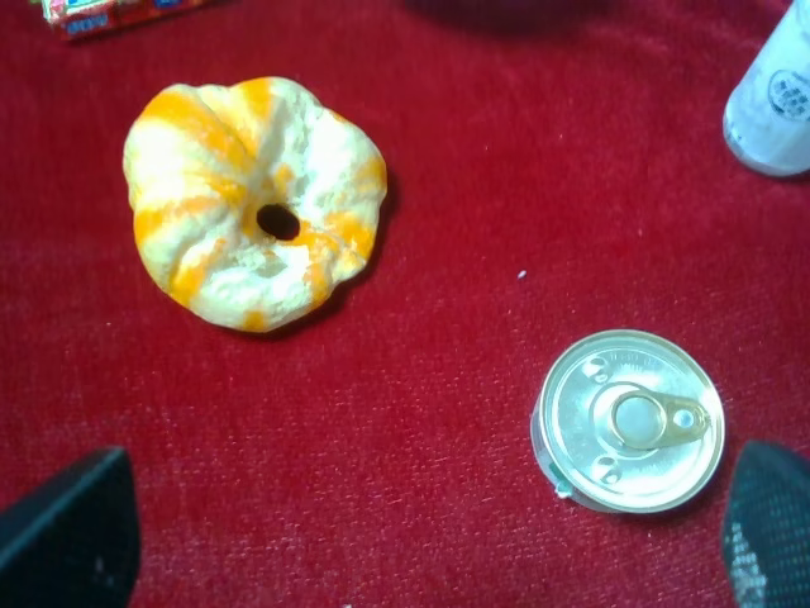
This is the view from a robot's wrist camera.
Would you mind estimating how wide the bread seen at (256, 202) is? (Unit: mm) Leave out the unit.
101
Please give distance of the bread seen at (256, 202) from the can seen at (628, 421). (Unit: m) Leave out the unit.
0.167
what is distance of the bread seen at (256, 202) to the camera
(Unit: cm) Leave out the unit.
31.1
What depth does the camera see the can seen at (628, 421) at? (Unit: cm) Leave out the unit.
27.6
